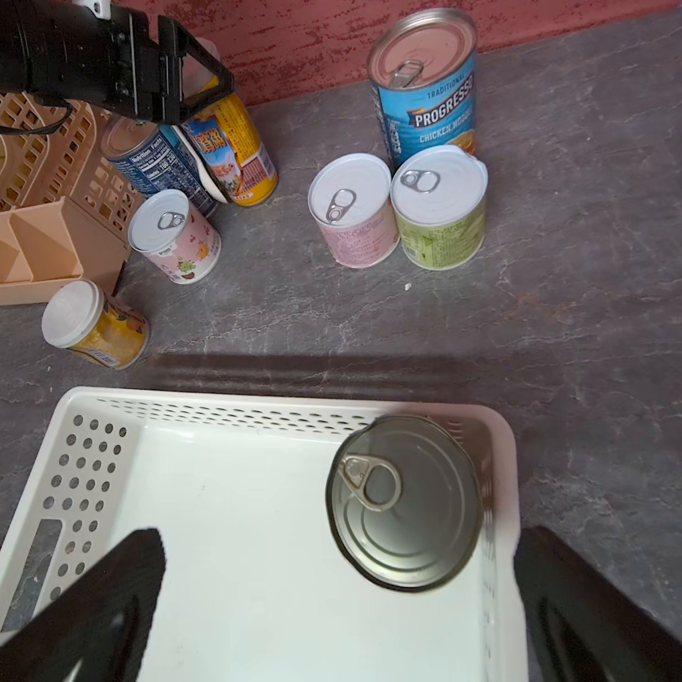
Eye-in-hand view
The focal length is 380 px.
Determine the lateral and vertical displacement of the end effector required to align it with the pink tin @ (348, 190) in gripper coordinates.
Right: 1.1 centimeters and up: 4.3 centimeters
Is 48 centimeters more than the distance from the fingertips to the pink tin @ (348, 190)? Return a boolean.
True
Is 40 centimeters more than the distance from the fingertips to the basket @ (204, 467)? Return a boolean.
True
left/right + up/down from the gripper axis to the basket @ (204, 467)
Left: 11.5 centimeters and down: 16.2 centimeters
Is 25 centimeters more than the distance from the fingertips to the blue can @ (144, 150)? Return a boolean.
False
